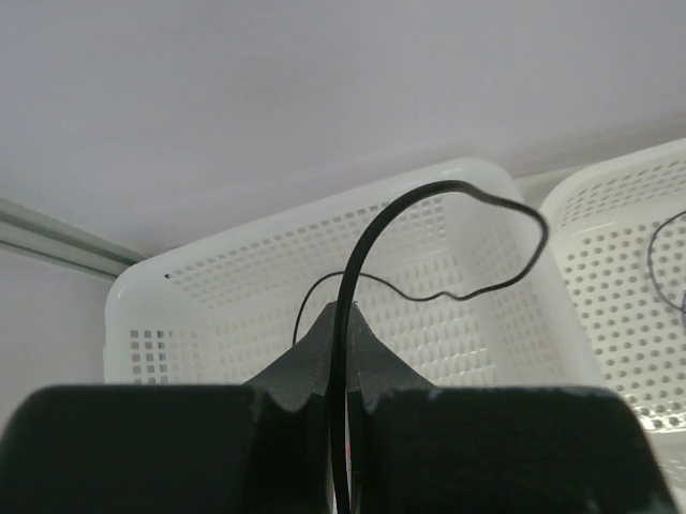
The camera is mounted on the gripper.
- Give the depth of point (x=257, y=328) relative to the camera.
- It's about 16.6 inches away.
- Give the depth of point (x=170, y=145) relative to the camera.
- It's about 11.0 inches away.
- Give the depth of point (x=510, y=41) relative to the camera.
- It's about 9.0 inches away.
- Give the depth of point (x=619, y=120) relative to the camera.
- It's about 12.5 inches away.
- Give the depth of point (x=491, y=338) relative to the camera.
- It's about 14.5 inches away.
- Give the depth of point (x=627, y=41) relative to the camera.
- It's about 9.5 inches away.
